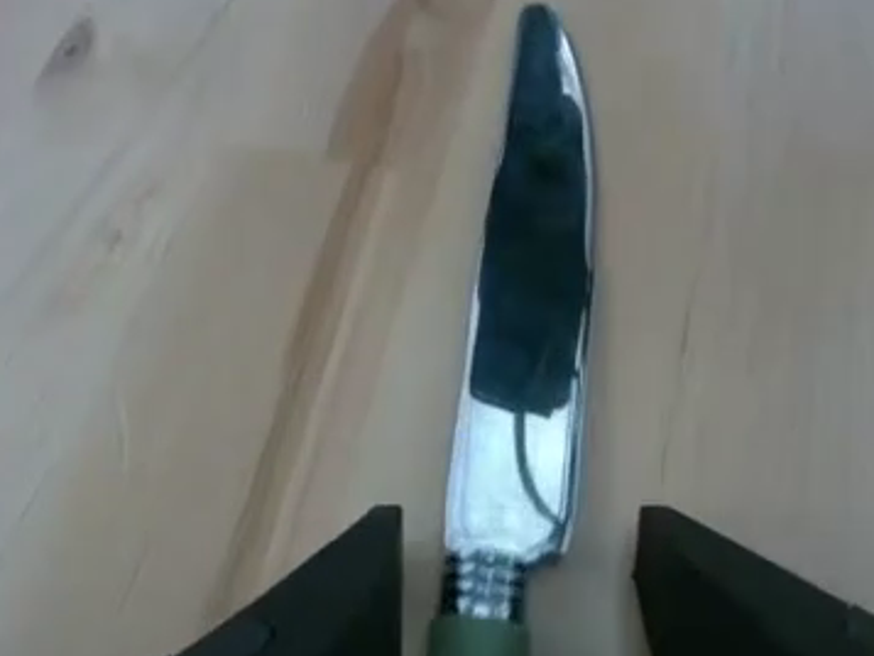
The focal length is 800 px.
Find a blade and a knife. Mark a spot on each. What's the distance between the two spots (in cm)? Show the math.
Blade: at (525, 385), depth ≈ 9.9 cm
Knife: at (512, 480), depth ≈ 9.4 cm
Offset across the image ≈ 1.2 cm
Depth offset = 9.9 - 9.4 = 0.5 cm
Straight-line distance = √(offset across the image² + depth offset²) = √(1.2² + 0.5²) = 1.3 cm
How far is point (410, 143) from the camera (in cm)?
12.5
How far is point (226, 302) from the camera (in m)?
0.116
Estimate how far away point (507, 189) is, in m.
0.111
